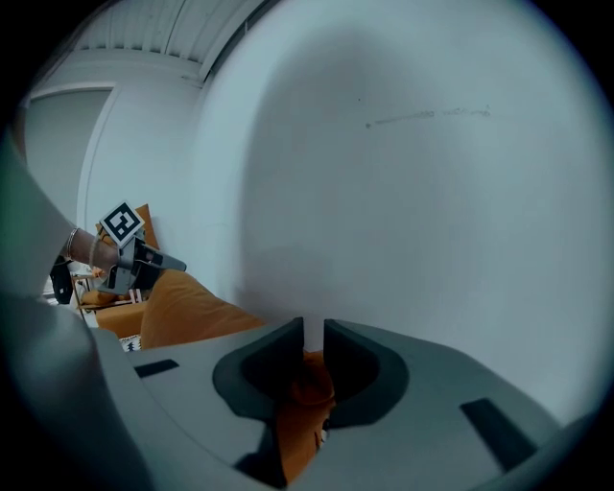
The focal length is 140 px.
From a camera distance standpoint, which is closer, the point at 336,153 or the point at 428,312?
the point at 428,312

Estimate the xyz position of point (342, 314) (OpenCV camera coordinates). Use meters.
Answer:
(0.029, 0.062, 0.120)

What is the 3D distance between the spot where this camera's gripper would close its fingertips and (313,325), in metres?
0.050

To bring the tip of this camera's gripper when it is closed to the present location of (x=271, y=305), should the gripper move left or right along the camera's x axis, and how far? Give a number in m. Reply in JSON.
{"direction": "left", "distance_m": 0.049}

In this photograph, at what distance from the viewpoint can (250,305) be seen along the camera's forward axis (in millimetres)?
232

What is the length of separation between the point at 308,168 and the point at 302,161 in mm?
13

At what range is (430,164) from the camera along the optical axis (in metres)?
0.071

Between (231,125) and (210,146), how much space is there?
8.24 inches

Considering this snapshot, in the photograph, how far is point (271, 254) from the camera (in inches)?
7.04

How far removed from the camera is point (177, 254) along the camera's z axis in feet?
3.480

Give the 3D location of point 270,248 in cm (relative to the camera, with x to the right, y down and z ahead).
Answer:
(-5.2, 0.5, 18.1)

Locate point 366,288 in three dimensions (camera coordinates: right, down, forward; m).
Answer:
(0.043, 0.034, 0.106)

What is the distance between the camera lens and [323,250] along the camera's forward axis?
12.9 centimetres

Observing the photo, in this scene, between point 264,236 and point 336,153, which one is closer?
point 336,153

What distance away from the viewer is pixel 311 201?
0.134 metres

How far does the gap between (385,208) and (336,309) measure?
0.094 metres

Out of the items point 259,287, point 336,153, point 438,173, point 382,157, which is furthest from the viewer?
point 259,287

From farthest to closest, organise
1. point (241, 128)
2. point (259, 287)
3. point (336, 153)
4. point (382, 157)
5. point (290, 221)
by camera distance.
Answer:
point (241, 128), point (259, 287), point (290, 221), point (336, 153), point (382, 157)

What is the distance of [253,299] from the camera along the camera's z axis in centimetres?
22.2

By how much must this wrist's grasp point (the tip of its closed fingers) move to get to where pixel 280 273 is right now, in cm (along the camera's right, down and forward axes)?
(-2.9, -1.8, 6.3)

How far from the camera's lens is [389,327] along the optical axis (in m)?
0.094

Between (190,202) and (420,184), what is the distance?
0.980 meters

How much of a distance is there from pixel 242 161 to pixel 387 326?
30.8 cm

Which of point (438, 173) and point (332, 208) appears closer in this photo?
point (438, 173)

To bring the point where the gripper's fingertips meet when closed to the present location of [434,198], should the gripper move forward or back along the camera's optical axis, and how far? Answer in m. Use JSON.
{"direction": "back", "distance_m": 0.034}

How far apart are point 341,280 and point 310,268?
0.034m

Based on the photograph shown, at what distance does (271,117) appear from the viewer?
17.0cm
